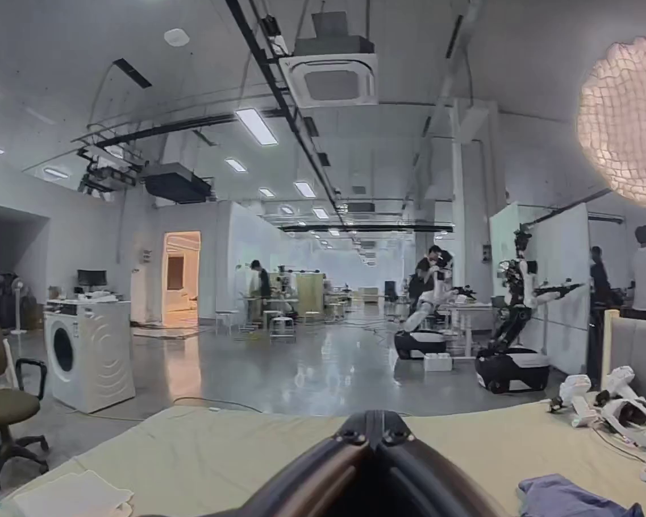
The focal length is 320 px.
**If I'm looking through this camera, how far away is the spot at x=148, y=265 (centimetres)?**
743.4 centimetres

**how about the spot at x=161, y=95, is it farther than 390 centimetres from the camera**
yes

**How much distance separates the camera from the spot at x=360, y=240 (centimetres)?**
793.0 centimetres

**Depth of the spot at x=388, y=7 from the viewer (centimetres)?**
390.5 centimetres

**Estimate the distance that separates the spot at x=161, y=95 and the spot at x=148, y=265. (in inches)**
157.4 inches

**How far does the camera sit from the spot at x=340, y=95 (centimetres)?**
353.2 centimetres

